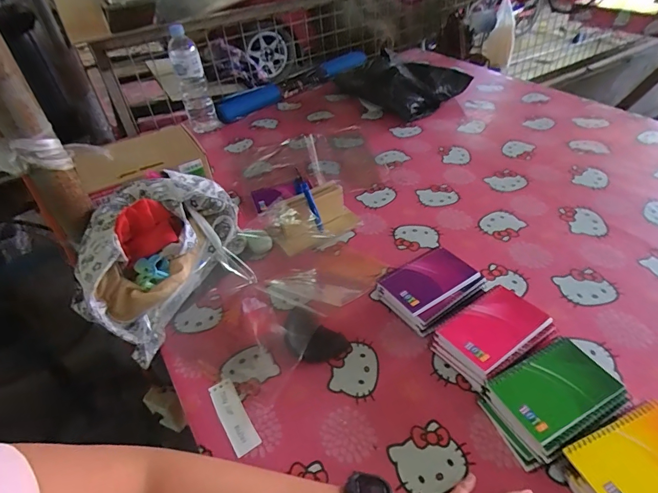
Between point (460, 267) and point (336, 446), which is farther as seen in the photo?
point (460, 267)

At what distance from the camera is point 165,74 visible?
1.24 meters

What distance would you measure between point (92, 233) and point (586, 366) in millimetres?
710

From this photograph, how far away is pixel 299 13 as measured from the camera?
4.268 ft

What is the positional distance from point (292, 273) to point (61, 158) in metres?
0.39

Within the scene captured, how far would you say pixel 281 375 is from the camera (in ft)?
1.84

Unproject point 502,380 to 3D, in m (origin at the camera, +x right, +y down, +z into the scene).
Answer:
(0.205, 0.158, 0.481)

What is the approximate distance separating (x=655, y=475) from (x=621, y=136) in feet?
2.70

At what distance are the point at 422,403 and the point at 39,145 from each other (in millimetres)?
637

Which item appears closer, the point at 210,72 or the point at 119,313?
the point at 119,313

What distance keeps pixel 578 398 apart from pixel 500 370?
0.08 m

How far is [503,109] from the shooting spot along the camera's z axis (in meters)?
1.11

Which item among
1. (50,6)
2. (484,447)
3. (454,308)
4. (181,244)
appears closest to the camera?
(484,447)

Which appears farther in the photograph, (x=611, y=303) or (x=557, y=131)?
(x=557, y=131)

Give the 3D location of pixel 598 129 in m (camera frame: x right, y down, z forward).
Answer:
(0.651, -0.283, 0.984)

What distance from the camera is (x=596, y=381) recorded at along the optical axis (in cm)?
46.4

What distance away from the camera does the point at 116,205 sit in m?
0.67

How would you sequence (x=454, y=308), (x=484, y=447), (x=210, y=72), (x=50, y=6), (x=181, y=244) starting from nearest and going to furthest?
(x=484, y=447) → (x=454, y=308) → (x=181, y=244) → (x=50, y=6) → (x=210, y=72)

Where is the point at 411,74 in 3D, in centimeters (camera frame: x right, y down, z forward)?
(22.7, -47.4, 112.7)

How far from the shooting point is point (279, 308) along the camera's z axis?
646mm

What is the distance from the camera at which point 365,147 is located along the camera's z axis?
1.02 m

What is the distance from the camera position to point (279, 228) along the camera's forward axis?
73.7 cm

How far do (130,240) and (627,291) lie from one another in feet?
2.54
